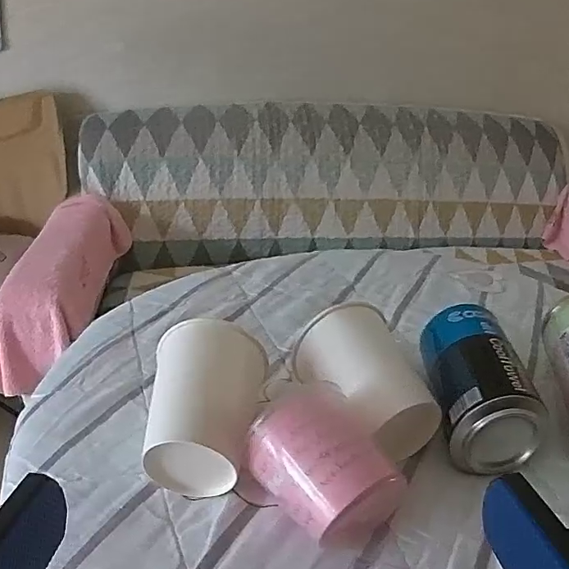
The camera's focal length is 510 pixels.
Input: If a scanner swept across the photo starting from its right edge, which would it reach first, the pink cup at (324,473) or the white paper cup at (201,407)?
Output: the pink cup
Input: Which would survive longer if the image were gradually cropped from the left: the white paper cup at (201,407) or the pink cup at (324,473)?
Output: the pink cup
